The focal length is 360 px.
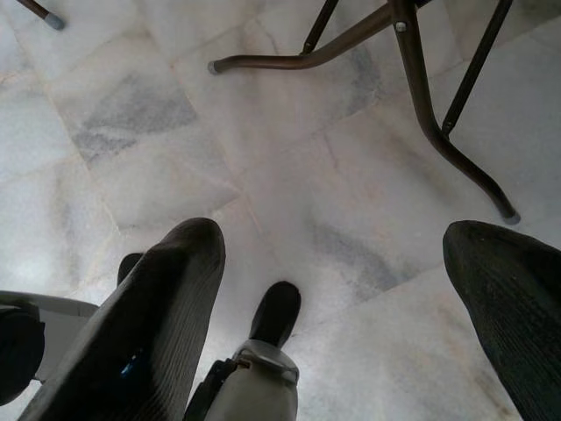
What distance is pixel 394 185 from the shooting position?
672mm

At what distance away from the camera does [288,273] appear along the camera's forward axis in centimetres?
66.4

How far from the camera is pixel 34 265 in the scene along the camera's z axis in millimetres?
696

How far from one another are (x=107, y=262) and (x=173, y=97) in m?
0.354

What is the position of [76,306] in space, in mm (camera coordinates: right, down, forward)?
(-238, 116, 410)

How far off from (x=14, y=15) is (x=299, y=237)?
2.600ft

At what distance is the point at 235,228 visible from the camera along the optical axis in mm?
679

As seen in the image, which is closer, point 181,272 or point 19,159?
point 181,272

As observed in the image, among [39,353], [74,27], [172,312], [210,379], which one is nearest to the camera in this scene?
[172,312]

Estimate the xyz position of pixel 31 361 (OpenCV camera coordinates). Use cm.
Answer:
(-23.0, 14.2, 32.3)

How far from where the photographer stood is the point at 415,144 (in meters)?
0.677

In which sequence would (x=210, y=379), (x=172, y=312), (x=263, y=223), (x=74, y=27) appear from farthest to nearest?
(x=74, y=27)
(x=263, y=223)
(x=210, y=379)
(x=172, y=312)

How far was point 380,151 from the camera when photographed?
681 mm

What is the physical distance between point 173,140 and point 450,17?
1.995 feet

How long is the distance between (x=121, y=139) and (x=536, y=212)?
80.9 centimetres

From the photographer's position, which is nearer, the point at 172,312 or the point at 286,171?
the point at 172,312

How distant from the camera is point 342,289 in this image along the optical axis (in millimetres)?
654

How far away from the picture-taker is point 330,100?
0.700 m

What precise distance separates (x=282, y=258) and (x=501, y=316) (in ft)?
1.968

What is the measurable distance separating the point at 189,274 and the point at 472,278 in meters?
0.066

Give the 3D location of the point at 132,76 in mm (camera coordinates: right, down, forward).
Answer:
(-310, -272, 734)

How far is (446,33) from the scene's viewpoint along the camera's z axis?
70.0 centimetres
